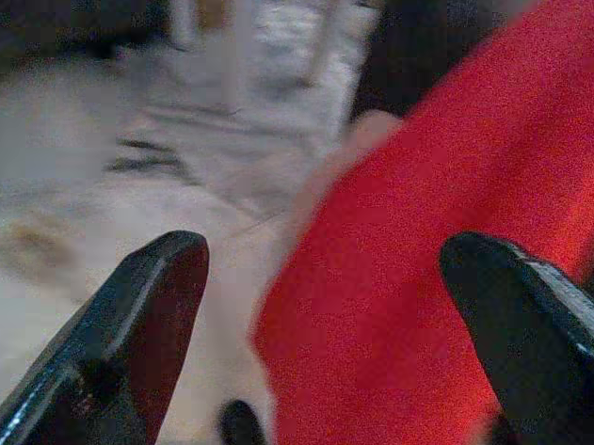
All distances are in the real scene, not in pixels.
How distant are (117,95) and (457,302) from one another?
95.8 centimetres

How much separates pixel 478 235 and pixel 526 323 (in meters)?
0.03

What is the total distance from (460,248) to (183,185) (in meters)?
0.79

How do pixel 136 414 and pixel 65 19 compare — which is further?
pixel 65 19

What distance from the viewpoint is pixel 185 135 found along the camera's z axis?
878 millimetres

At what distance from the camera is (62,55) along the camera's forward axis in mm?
888

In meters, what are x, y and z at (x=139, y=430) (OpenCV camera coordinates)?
(-0.027, 0.036, 0.065)

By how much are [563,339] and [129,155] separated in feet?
2.91

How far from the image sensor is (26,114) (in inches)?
32.32

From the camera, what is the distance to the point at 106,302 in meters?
0.07

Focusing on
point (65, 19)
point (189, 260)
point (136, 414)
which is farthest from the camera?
point (65, 19)

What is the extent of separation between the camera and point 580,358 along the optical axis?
0.186ft

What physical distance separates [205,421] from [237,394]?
64 mm

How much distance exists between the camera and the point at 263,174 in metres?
0.88

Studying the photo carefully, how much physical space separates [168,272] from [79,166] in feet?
2.83

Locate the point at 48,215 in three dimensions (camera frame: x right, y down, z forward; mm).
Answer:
(-502, -13, 769)

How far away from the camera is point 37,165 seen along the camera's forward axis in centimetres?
79.6

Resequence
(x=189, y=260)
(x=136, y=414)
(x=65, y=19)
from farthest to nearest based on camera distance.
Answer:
1. (x=65, y=19)
2. (x=189, y=260)
3. (x=136, y=414)

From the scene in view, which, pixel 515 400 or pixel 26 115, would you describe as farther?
pixel 26 115

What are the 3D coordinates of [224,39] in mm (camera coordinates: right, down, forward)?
(-151, -381, 794)

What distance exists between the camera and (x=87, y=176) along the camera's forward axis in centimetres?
80.3

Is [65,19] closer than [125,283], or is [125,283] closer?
[125,283]

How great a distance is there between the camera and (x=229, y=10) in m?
0.75
